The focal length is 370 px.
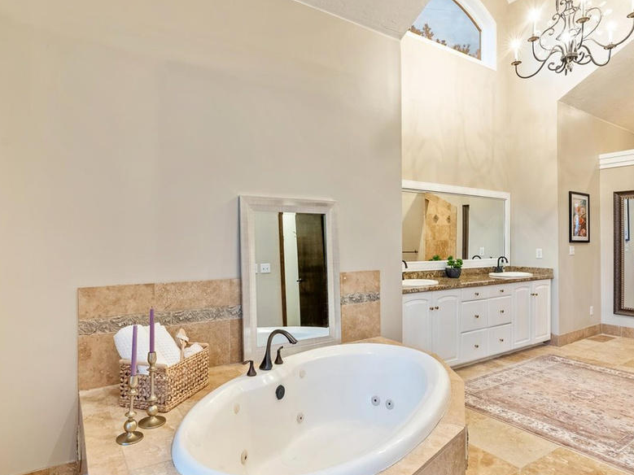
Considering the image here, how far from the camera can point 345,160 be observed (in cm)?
250

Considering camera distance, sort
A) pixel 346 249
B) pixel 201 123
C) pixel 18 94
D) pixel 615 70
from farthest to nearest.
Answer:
pixel 615 70
pixel 346 249
pixel 201 123
pixel 18 94

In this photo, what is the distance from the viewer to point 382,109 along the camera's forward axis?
2682 millimetres

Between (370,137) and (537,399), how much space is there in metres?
2.44

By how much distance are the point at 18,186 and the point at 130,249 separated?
1.69 ft

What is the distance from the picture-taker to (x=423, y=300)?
3269 mm

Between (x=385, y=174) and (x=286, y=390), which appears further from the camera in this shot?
(x=385, y=174)

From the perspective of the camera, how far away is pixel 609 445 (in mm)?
2324

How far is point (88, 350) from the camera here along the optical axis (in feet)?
5.35

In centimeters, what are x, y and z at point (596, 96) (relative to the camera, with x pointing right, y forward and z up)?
(337, 461, 171)

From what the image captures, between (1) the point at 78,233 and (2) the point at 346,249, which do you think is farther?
(2) the point at 346,249

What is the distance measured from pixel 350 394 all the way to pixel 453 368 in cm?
194

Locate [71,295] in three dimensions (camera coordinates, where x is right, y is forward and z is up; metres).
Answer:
(-1.11, 1.61, -0.26)

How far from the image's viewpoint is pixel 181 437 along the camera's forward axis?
45.5 inches

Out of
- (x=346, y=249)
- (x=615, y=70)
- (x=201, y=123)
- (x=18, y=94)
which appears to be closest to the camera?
(x=18, y=94)

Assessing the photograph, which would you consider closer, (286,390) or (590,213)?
(286,390)

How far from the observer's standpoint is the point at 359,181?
8.42 ft

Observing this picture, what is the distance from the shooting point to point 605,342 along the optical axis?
4.69m

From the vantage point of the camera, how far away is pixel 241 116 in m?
2.08

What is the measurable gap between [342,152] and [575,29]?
295 centimetres

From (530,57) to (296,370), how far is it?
4841 mm

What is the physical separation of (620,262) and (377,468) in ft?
17.7

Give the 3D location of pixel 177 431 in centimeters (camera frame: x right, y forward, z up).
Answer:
(-47, 121, -65)
